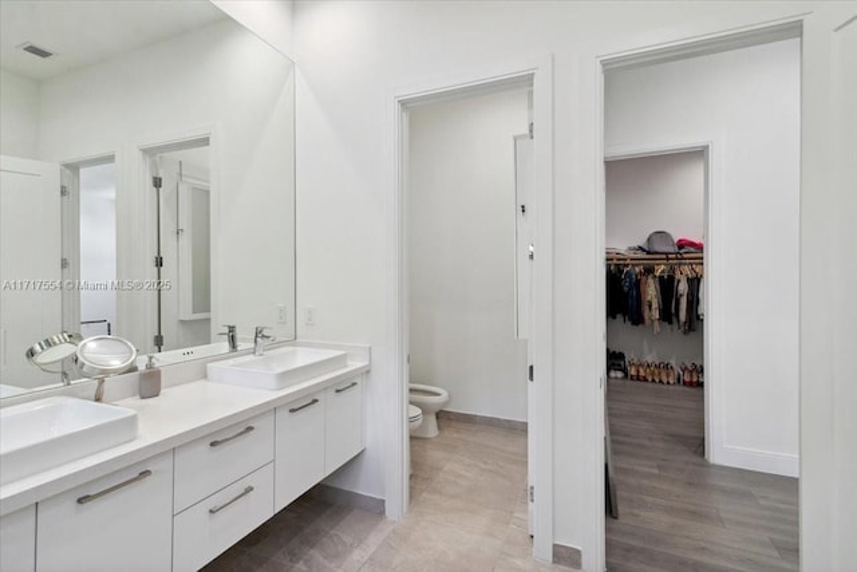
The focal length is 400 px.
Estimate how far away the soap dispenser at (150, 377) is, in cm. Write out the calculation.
Endpoints: (149, 355), (149, 398)
Physical span ≈ 17.3 cm
Span in the image = 398 - 355 = 43 px
Depth = focal length · physical span / span in the image = 400 · 17.3 / 43 = 160.9 cm
